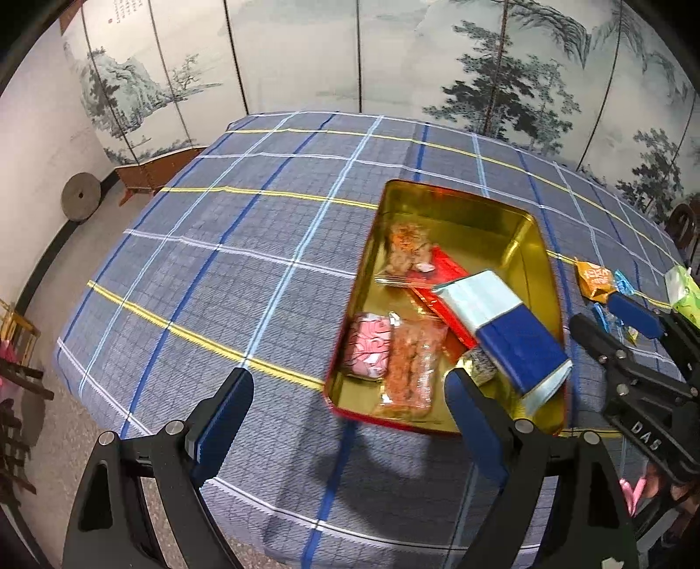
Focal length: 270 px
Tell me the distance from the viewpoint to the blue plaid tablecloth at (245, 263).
27.5 centimetres

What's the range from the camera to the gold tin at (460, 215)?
28.0 centimetres

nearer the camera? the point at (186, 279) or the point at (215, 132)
the point at (186, 279)

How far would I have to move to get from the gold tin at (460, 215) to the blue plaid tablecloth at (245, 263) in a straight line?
24.5 centimetres

